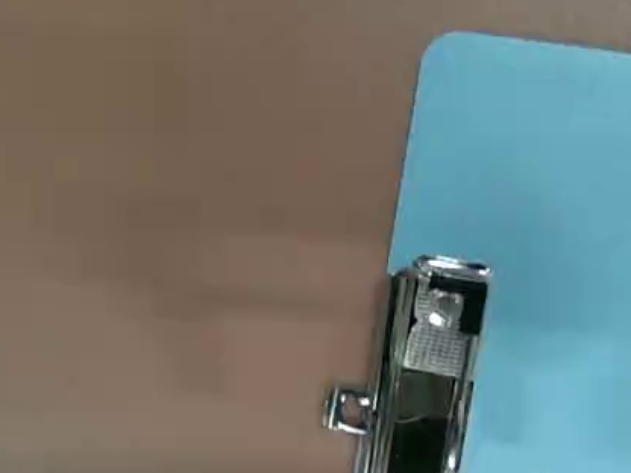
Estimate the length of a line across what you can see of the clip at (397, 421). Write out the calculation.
True size: about 4.1 cm
Opposite edges: (324, 409), (465, 433)
Apparent size = sqrt((465 - 324)^2 + (433 - 409)^2) = 143 px
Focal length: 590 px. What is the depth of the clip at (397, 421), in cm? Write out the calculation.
Depth = focal length * true size / apparent size = 590 * 4.1 / 143 = 16.9 cm
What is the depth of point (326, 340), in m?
0.170
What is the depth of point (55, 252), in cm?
17.5
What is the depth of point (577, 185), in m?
0.158
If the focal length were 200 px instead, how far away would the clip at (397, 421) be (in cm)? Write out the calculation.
Depth = focal length * true size / apparent size = 200 * 4.1 / 143 = 5.7 cm
